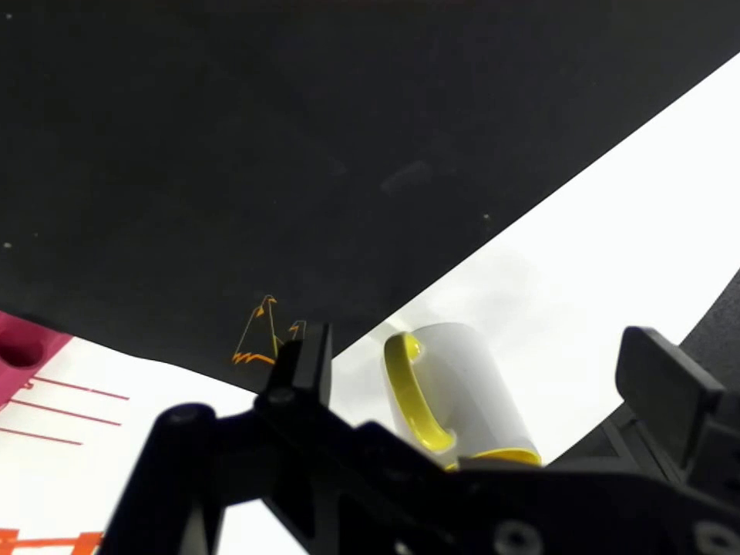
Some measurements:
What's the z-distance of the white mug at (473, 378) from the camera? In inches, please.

Somewhere near 13.3 inches.

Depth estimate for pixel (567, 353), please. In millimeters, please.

Looks like 430 millimeters.

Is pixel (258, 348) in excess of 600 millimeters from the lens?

no

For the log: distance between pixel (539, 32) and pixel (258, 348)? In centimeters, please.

Looks like 23.1 centimeters.

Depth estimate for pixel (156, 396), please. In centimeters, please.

Around 36.2 centimeters.

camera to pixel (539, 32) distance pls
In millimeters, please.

The camera is 242 millimeters from pixel (539, 32).

